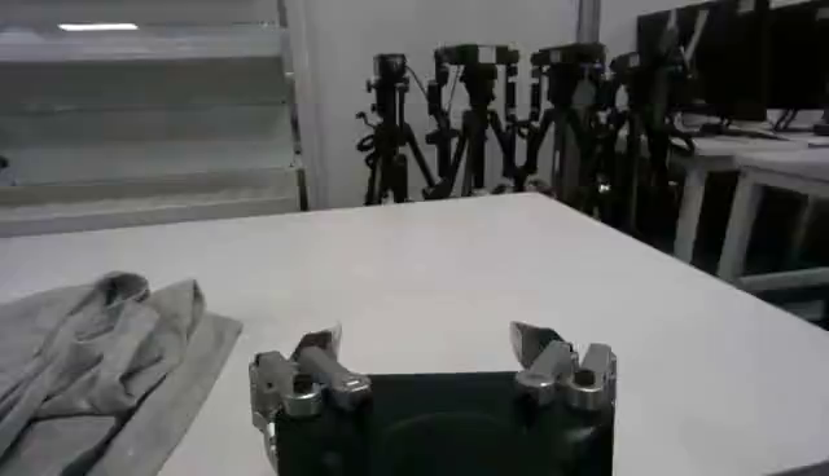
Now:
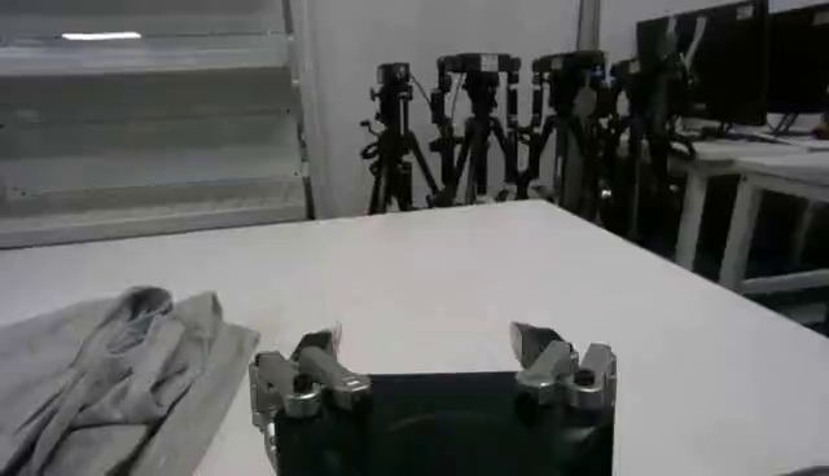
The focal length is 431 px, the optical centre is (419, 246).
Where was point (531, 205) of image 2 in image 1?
[529, 198]
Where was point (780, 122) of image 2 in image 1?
[780, 118]
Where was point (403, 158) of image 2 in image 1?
[399, 150]
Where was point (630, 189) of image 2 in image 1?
[628, 184]
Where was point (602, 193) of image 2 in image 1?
[601, 188]
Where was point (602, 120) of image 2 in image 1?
[601, 115]
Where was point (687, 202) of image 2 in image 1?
[685, 198]
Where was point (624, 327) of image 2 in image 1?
[620, 320]
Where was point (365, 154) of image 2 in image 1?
[361, 146]
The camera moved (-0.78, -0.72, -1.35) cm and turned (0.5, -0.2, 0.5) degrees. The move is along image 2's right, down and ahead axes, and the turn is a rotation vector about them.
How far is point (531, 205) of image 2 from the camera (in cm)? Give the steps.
In image 1: (529, 198)
Lens distortion: small
Without the rotation = (529, 198) rotated by (-0.5, 0.2, -0.5) degrees = (530, 201)
Parallax in y = 201 - 205 = -4 px, too small to triangulate
Depth by eye ~ 78.0 cm
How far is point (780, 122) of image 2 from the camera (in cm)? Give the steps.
In image 1: (780, 118)
Lens distortion: small
Without the rotation = (780, 118) rotated by (-0.5, 0.2, -0.5) degrees = (781, 119)
Parallax in y = 119 - 122 = -3 px, too small to triangulate
Depth by eye ~ 156.2 cm
